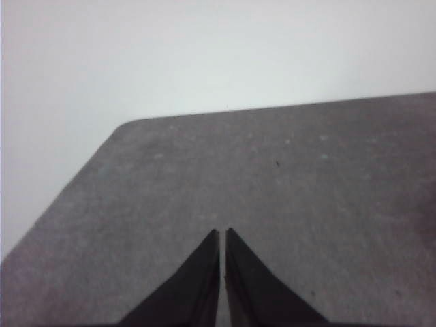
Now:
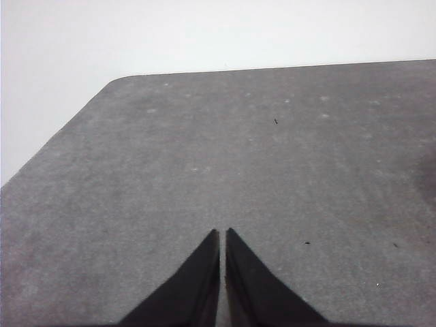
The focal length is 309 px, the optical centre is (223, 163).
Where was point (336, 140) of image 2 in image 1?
[337, 182]
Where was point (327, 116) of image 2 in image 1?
[326, 156]
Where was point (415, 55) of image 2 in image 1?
[410, 89]
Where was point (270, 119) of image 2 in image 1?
[271, 161]
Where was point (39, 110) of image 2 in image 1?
[51, 154]
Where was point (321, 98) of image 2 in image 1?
[320, 137]
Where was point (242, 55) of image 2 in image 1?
[243, 97]
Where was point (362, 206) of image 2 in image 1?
[363, 253]
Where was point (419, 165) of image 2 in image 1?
[418, 207]
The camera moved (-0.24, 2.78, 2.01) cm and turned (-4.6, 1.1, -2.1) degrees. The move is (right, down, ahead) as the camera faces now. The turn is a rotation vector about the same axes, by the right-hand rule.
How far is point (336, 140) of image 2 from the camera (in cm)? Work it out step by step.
Same point in image 1: (337, 182)
Lens distortion: small
With the camera's turn undone = (337, 182) rotated by (4.6, -1.1, 2.1) degrees = (330, 161)
Shift in y = 161 - 140 = 21 px
Pixels from centre = 161 - 163 = -2 px
Depth = (focal length × move down - pixels from centre × move ahead) / shift = (309 × 2.78 - (-2) × 2.01) / 21 = (859.02 - (-4.02)) / 21 = 863.04 / 21 = 41.1 cm
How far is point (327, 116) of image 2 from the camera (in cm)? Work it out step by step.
Same point in image 1: (326, 156)
Lens distortion: small
With the camera's turn undone = (326, 156) rotated by (4.6, -1.1, 2.1) degrees = (321, 135)
Shift in y = 135 - 116 = 19 px
Pixels from centre = 135 - 163 = -28 px
Depth = (focal length × move down - pixels from centre × move ahead) / shift = (309 × 2.78 - (-28) × 2.01) / 19 = (859.02 - (-56.28)) / 19 = 915.3 / 19 = 48.2 cm
